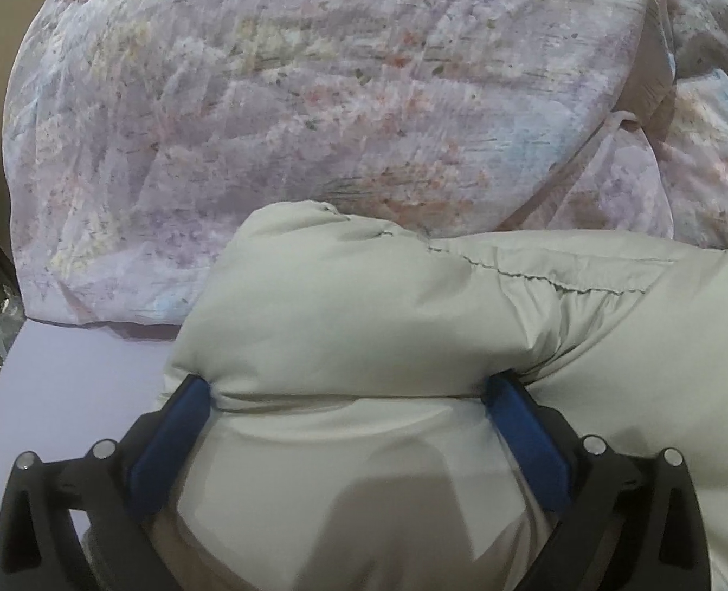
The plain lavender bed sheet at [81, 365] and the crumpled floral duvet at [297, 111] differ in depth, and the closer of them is the crumpled floral duvet.
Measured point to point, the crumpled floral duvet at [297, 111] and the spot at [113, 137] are 11.2cm apart.
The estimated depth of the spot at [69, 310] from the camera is 19.6cm.
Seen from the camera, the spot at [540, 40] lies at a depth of 9.8cm.
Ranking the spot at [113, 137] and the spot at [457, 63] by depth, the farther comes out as the spot at [113, 137].
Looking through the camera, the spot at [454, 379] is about 10.6cm away.
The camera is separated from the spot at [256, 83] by 11.4cm.
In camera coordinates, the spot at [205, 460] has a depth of 9.0cm.
